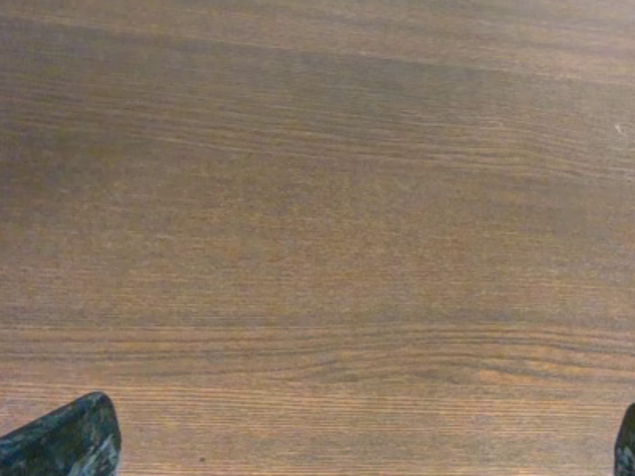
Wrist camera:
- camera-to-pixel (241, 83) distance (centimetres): 44
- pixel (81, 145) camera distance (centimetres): 41
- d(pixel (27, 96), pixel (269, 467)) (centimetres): 33
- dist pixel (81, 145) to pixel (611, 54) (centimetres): 48
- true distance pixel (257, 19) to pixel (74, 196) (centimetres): 21
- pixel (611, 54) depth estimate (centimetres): 47
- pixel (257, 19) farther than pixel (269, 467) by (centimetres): 14
